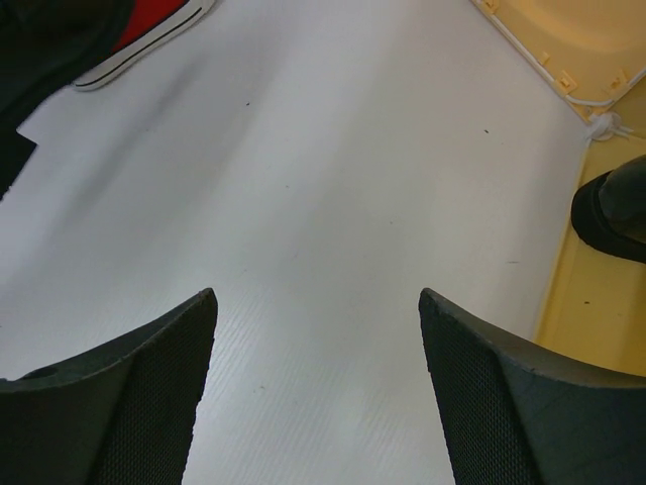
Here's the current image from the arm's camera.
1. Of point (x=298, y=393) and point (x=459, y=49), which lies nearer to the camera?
point (x=298, y=393)
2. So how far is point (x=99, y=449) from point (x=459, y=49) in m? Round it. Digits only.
0.50
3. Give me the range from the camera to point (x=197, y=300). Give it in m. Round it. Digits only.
0.13
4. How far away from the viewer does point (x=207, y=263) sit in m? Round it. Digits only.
0.38
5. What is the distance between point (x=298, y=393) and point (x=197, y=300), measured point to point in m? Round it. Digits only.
0.24
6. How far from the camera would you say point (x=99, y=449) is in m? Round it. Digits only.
0.07
